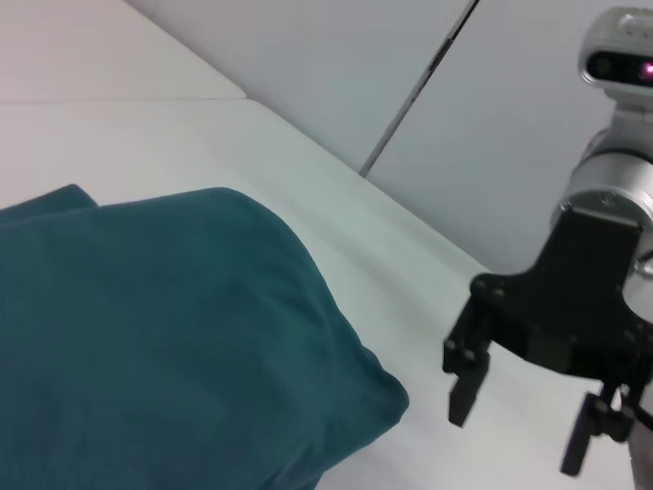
Q1. how far away is the shirt near (174, 338) from the camera in this shot
A1. The estimated depth of the shirt near (174, 338) from the camera is 27.7cm.

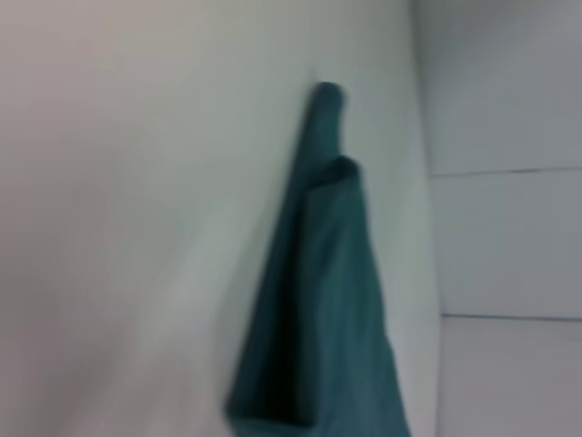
Q2. how far away is point (240, 259) from the camera in this shot
A2. The estimated depth of point (240, 259) from the camera is 22.6cm.

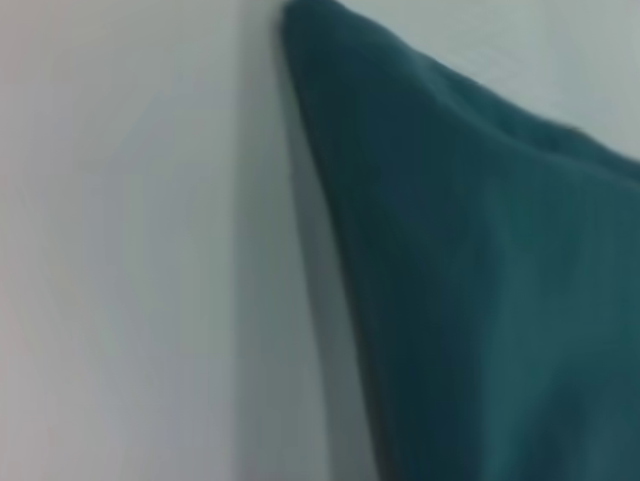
Q3. how far away is point (260, 26) from the camera in this shot
A3. The estimated depth of point (260, 26) from the camera is 25.8cm.

